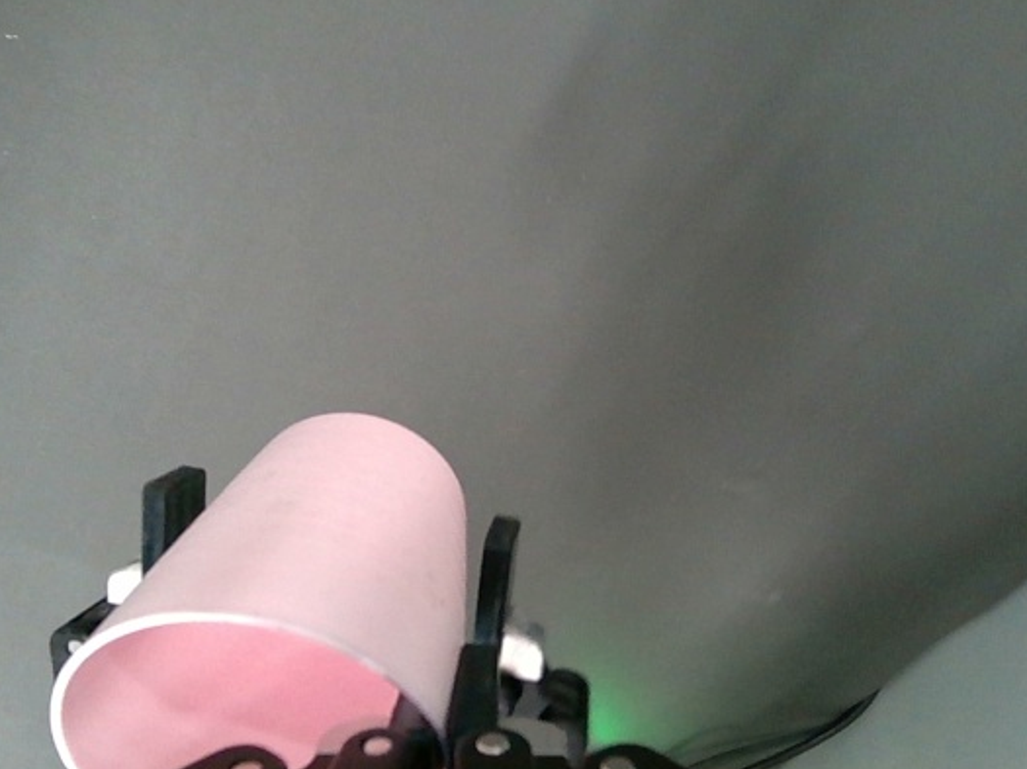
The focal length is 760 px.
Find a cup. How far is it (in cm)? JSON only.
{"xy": [327, 548], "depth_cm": 14.7}
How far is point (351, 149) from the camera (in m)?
0.482
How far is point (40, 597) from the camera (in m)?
0.656
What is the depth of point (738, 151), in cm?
50.1
